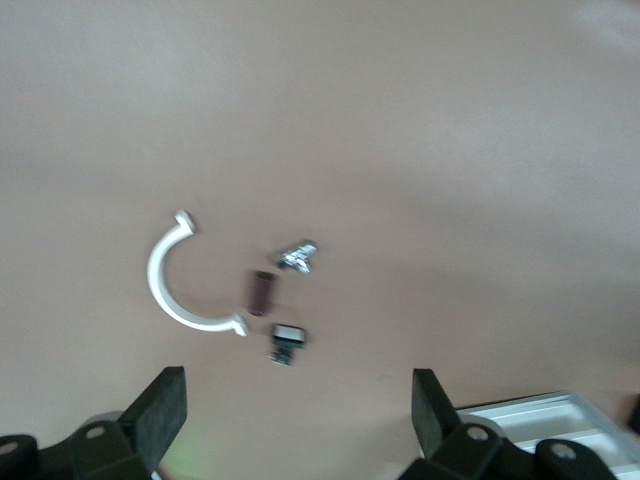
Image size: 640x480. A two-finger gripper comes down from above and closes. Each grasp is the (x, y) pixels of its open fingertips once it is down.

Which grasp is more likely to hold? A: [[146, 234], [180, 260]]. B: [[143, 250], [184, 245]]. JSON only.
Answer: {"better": "A", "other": "off_balance"}

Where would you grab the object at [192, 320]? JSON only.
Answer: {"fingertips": [[143, 293], [182, 288]]}

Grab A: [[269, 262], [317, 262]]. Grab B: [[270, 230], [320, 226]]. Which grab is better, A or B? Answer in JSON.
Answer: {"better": "A", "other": "misses"}

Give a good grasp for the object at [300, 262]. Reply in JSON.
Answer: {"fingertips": [[271, 256], [320, 254]]}

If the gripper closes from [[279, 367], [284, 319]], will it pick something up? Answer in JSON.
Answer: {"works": true}

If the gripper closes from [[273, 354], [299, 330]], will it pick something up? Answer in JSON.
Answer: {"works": false, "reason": "too_narrow"}

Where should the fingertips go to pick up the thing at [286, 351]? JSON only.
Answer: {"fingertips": [[284, 366], [288, 321]]}

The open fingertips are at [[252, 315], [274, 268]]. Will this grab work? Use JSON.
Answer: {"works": true}

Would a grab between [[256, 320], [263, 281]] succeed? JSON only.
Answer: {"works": false, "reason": "finger_hits_object"}

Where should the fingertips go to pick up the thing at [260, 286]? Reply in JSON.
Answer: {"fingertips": [[247, 288], [278, 295]]}

